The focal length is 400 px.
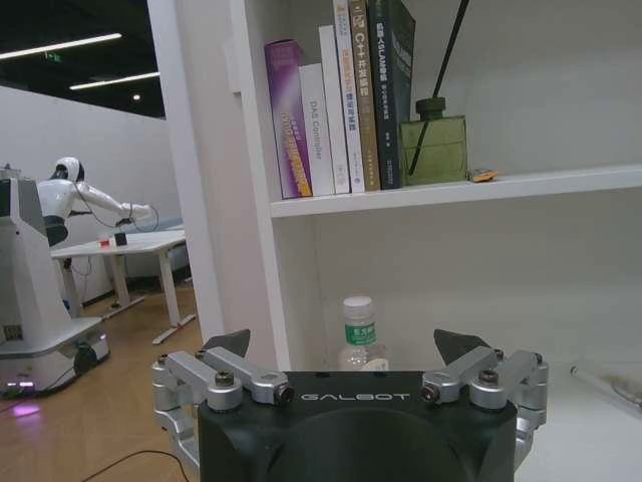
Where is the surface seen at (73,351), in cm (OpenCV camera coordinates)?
(-155.9, 65.7, 244.3)

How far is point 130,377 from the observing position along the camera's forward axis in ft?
7.970

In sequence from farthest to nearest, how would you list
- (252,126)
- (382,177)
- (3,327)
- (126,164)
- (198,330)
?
(126,164), (198,330), (3,327), (382,177), (252,126)

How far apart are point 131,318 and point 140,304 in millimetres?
392

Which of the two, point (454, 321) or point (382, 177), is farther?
point (454, 321)

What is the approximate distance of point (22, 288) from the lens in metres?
2.240

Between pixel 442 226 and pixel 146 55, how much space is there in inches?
238.31

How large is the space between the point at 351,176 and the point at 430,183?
122 mm

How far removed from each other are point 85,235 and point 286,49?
4165 millimetres

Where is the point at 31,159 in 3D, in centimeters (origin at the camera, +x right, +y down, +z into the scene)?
(-266.8, -80.3, 357.2)

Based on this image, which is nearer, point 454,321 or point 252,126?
point 252,126

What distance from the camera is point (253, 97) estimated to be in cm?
46.6

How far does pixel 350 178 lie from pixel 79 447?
6.590ft

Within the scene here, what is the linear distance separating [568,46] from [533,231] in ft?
0.952

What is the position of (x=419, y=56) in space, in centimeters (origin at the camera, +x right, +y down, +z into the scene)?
(15.9, -31.2, 64.3)

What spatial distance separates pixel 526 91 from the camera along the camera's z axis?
2.054 ft

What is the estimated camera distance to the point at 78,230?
3.874 metres

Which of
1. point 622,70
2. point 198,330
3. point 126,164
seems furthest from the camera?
point 126,164

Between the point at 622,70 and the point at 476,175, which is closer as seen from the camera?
the point at 476,175

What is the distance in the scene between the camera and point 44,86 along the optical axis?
527.5 centimetres

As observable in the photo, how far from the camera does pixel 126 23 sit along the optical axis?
193.99 inches

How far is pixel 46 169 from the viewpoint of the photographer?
369.5 cm

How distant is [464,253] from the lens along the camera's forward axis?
692 millimetres
